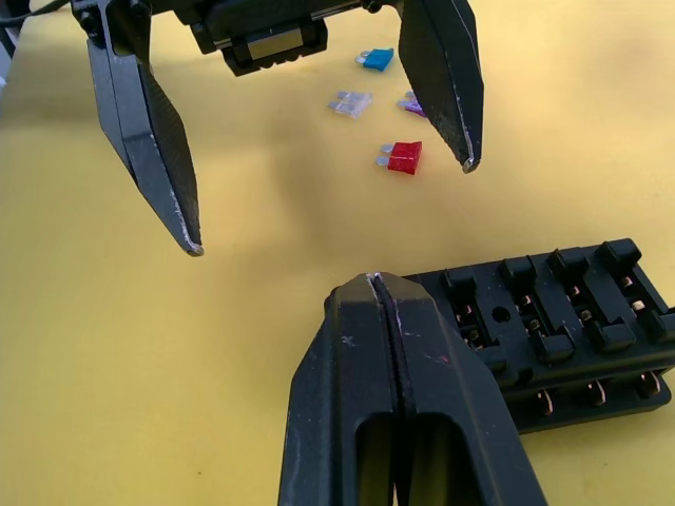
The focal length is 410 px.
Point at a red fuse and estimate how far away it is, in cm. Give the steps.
Location: (404, 153)
Opposite edges: (395, 170), (401, 143)
Size in pixels = √((401 − 395)² + (170 − 143)²) = 28 px
Real size ≈ 1.3 cm
Depth = focal length × real size ÷ size in pixels = 410 × 1.3 ÷ 28 = 19.0 cm
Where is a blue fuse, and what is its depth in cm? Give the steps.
Location: (375, 58)
Opposite edges: (355, 60), (390, 60)
Size in pixels = 390 − 355 = 35 px
Real size ≈ 2.1 cm
Depth = focal length × real size ÷ size in pixels = 410 × 2.1 ÷ 35 = 24.6 cm
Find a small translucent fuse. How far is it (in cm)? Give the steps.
Location: (352, 102)
Opposite edges: (329, 103), (367, 106)
Size in pixels = √((367 − 329)² + (106 − 103)²) = 38 px
Real size ≈ 2.1 cm
Depth = focal length × real size ÷ size in pixels = 410 × 2.1 ÷ 38 = 22.7 cm
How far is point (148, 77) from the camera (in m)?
0.110
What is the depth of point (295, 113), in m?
0.220
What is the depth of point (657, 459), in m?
0.115
